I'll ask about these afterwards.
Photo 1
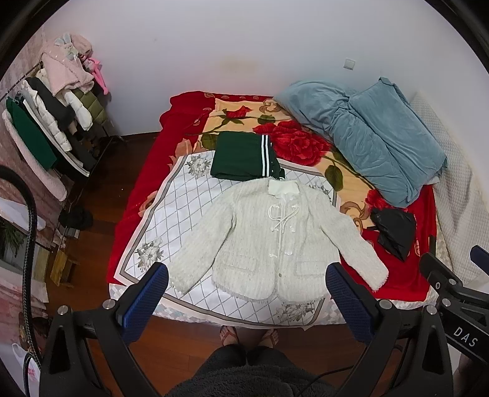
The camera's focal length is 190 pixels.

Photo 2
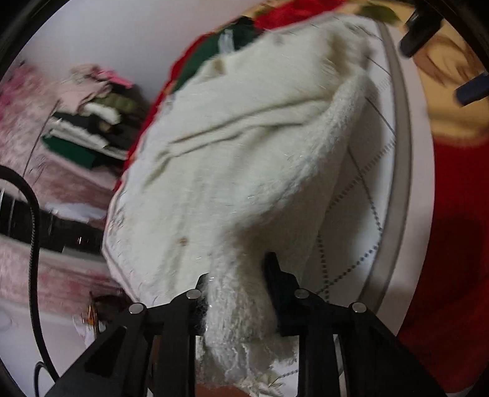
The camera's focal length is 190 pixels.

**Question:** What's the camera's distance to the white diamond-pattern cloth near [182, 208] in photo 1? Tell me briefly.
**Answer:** 82.5 centimetres.

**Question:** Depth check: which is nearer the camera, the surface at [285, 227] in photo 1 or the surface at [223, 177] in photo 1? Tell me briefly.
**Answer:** The surface at [285, 227] in photo 1 is the nearer one.

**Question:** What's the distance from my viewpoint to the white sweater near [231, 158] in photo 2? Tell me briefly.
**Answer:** 27.6 centimetres or so.

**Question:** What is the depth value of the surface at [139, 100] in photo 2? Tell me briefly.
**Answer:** The depth is 164.8 centimetres.

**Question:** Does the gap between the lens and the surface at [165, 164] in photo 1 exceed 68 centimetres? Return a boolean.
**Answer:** true

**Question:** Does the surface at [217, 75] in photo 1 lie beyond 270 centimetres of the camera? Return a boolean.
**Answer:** false

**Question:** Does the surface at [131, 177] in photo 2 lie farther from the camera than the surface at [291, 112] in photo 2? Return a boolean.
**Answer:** true

